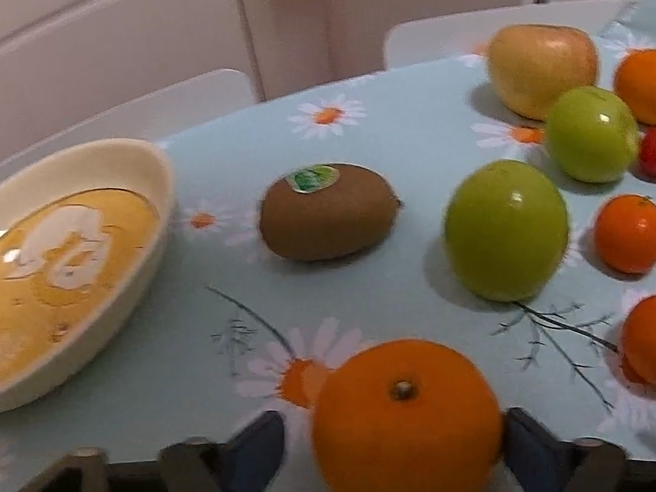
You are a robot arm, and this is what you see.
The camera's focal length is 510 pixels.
Query: How long is the kiwi in reality? No need to be exact.
Result: Approx. 0.06 m.
Query: Quick check: the kiwi wider than 0.02 m? Answer yes or no.
Result: Yes.
Query: What's the distance from my viewpoint to the kiwi? No need to be exact.
Result: Approx. 0.21 m.
Query: Which sits in front relative to the camera, the cream oval dish or the light blue daisy cloth located at (196, 363)?
Result: The light blue daisy cloth.
